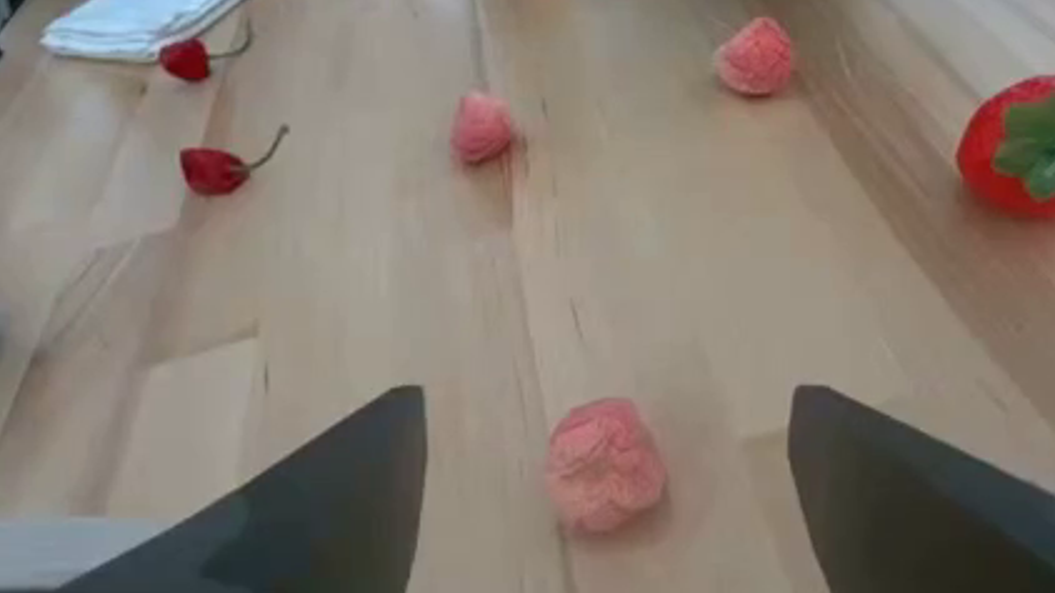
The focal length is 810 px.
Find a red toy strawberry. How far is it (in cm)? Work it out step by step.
Location: (1041, 153)
Opposite edges: (1043, 76), (1043, 216)
Size in the image = 216 − 76 = 140 px
Actual size ≈ 3.7 cm
Depth = focal length × actual size ÷ size in the image = 810 × 3.7 ÷ 140 = 21.4 cm
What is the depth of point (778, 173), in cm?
27.0
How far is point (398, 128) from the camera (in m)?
0.348
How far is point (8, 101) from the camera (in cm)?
47.7
